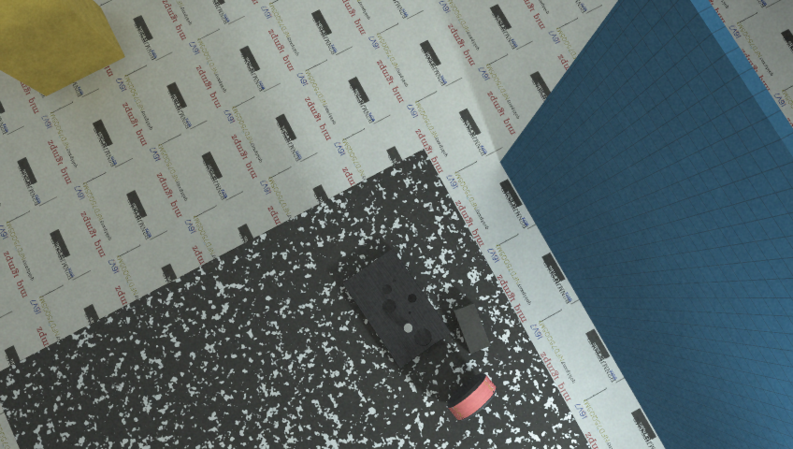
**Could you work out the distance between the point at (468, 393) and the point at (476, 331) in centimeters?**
11

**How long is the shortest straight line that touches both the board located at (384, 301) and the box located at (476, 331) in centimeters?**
2

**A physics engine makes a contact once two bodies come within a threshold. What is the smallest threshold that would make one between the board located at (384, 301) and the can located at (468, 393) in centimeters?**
8

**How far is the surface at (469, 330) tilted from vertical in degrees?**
90

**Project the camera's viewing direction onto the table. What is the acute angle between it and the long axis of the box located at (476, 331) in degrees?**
17

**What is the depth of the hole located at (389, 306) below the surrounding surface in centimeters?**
1

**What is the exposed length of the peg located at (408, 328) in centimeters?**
2

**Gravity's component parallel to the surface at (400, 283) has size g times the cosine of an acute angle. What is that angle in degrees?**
89

